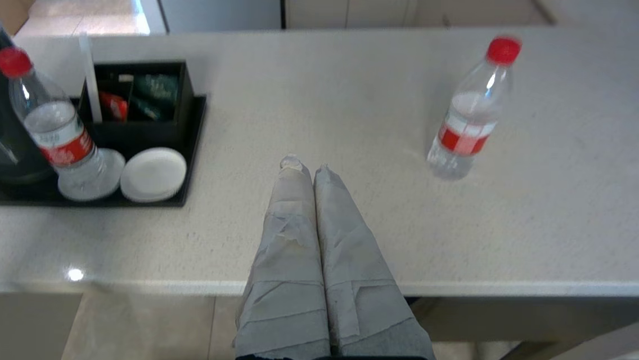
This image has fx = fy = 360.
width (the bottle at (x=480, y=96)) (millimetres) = 63
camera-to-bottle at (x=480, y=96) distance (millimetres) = 444
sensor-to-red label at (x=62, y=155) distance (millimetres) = 485
